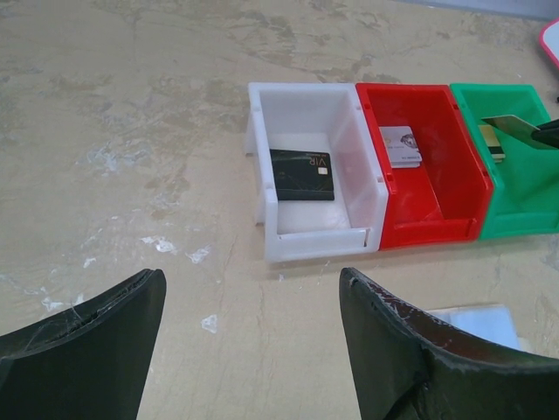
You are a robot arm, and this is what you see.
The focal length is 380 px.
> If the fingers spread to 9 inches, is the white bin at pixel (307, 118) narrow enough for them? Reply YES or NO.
YES.
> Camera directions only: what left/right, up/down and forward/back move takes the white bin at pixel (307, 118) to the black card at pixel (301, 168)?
0.2 inches left; 2.3 inches down; 0.1 inches forward.
